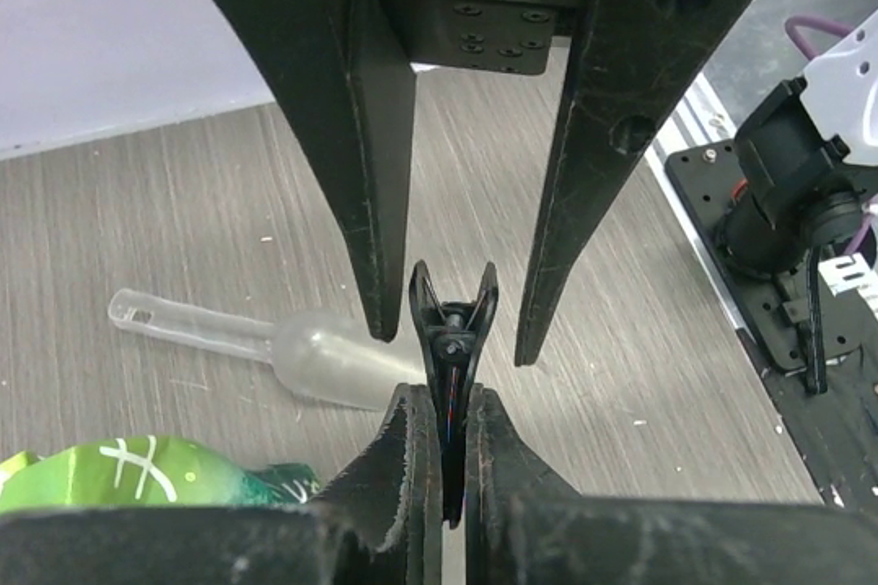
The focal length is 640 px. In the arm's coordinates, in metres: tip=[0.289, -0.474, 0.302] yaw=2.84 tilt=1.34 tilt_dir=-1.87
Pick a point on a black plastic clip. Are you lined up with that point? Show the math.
Black plastic clip: at (453, 328)
Spot straight below the gripper: (459, 552)
Offset right in the picture ≈ 0.000 m
Offset up in the picture ≈ 0.023 m
Picture right, in the arm's axes = (cos(yaw), sin(yaw)) = (cos(2.84), sin(2.84)) = (-0.955, 0.297)
Picture up, in the arm's axes = (-sin(yaw), cos(yaw)) = (-0.297, -0.955)
Move = offset right × picture right + offset up × picture up = 0.000 × (-0.955, 0.297) + 0.023 × (-0.297, -0.955) = (-0.007, -0.022) m
New position = tip + move = (0.289, -0.474) + (-0.007, -0.022) = (0.282, -0.496) m
Length of the move = √((-0.007)² + (-0.022)²) = 0.023 m
Lined up (within 0.02 m)? 0.023 ≥ 0.02, so no
